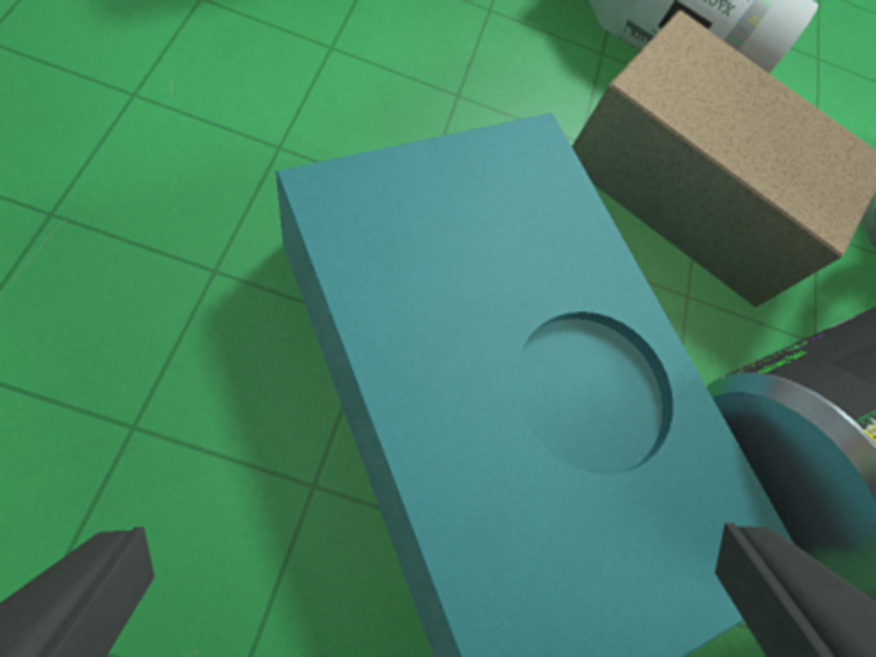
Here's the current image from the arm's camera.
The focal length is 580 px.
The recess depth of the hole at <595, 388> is 5 millimeters.
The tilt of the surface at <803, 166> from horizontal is 0 degrees.
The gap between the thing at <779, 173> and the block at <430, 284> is 25 millimeters.
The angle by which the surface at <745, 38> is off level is 56 degrees.
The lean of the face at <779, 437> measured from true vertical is 0 degrees.
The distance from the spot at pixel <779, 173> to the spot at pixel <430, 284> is 128 millimeters.
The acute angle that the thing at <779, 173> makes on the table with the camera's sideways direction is 38 degrees.
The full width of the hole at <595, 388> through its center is 44 millimeters.
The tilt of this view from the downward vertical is 25 degrees.
